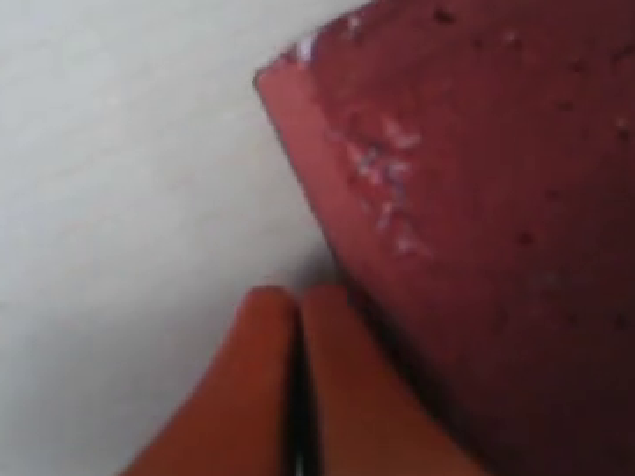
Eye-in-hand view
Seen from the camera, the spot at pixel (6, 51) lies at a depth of 12.9 cm.
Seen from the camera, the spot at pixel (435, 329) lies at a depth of 9.5 cm.
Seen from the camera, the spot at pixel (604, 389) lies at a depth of 9.7 cm.
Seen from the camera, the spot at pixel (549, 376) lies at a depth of 9.6 cm.
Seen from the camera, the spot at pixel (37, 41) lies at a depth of 12.9 cm.
